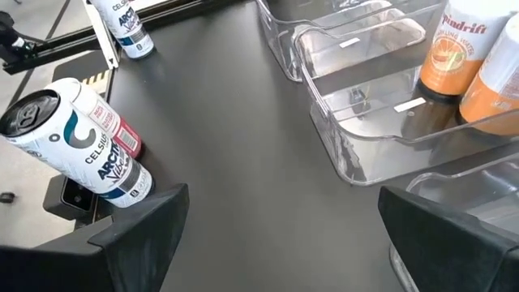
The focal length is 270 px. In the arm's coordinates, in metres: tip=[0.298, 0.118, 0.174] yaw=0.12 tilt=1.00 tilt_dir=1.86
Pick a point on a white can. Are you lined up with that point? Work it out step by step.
White can: at (45, 128)
Where the gripper would land, going straight down: (321, 275)
Offset right in the picture: about -0.204 m
Offset up in the picture: about 0.093 m
Picture right, in the arm's axes = (cos(yaw), sin(yaw)) = (cos(0.12), sin(0.12)) = (0.993, 0.120)
Picture up, in the arm's axes = (-sin(yaw), cos(yaw)) = (-0.120, 0.993)
Move = offset right * picture right + offset up * picture up = -0.204 * (0.993, 0.120) + 0.093 * (-0.120, 0.993) = (-0.214, 0.068) m
Goal = tip + move = (0.298, 0.118) + (-0.214, 0.068) = (0.084, 0.186) m
Length of the move = sqrt((-0.214)^2 + 0.068^2) = 0.225 m
Lined up (within 0.02 m)? 0.225 >= 0.02, so no
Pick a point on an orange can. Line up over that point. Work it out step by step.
Orange can: at (474, 19)
Where the gripper would land, going straight down: (321, 275)
Offset right in the picture: about 0.178 m
Offset up in the picture: about 0.196 m
Picture right, in the arm's axes = (cos(yaw), sin(yaw)) = (cos(0.12), sin(0.12)) = (0.993, 0.120)
Picture up, in the arm's axes = (-sin(yaw), cos(yaw)) = (-0.120, 0.993)
Move = offset right * picture right + offset up * picture up = 0.178 * (0.993, 0.120) + 0.196 * (-0.120, 0.993) = (0.153, 0.216) m
Goal = tip + move = (0.298, 0.118) + (0.153, 0.216) = (0.451, 0.334) m
Length of the move = sqrt(0.153^2 + 0.216^2) = 0.265 m
Lined up to begin with (within 0.02 m)? 0.265 >= 0.02, so no
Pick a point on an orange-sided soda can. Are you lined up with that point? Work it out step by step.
Orange-sided soda can: at (491, 98)
Where the gripper would land, going straight down: (321, 275)
Offset right in the picture: about 0.189 m
Offset up in the picture: about 0.143 m
Picture right, in the arm's axes = (cos(yaw), sin(yaw)) = (cos(0.12), sin(0.12)) = (0.993, 0.120)
Picture up, in the arm's axes = (-sin(yaw), cos(yaw)) = (-0.120, 0.993)
Move = offset right * picture right + offset up * picture up = 0.189 * (0.993, 0.120) + 0.143 * (-0.120, 0.993) = (0.171, 0.165) m
Goal = tip + move = (0.298, 0.118) + (0.171, 0.165) = (0.469, 0.283) m
Length of the move = sqrt(0.171^2 + 0.165^2) = 0.238 m
Lined up (within 0.02 m)? 0.238 >= 0.02, so no
